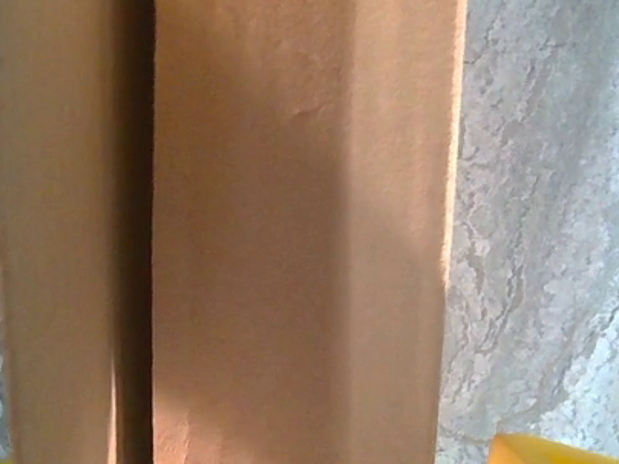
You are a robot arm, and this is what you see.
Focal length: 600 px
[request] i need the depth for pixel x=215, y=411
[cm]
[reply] 7.6
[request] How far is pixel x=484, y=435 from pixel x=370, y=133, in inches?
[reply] 5.7
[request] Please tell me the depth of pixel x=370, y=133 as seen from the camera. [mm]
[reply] 71
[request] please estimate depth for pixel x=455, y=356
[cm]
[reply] 18.3
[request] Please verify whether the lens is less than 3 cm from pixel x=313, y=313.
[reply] No
